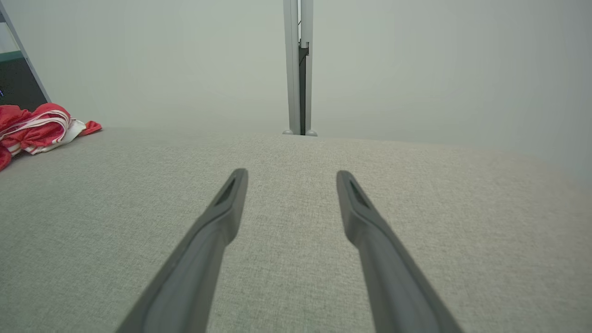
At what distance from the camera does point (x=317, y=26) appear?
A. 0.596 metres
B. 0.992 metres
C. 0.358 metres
A
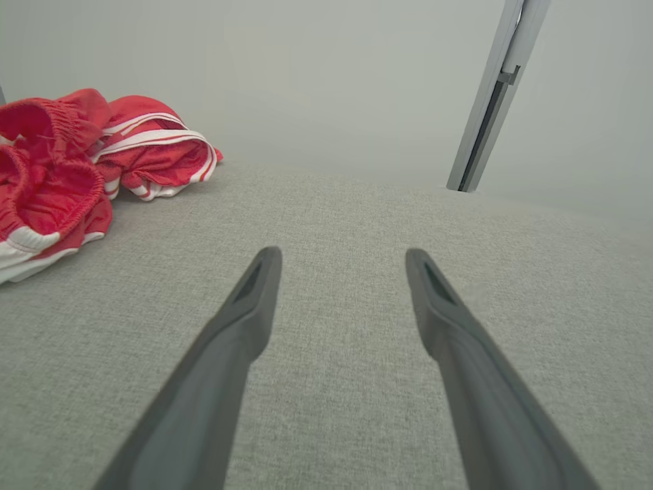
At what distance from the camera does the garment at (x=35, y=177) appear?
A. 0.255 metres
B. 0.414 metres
A
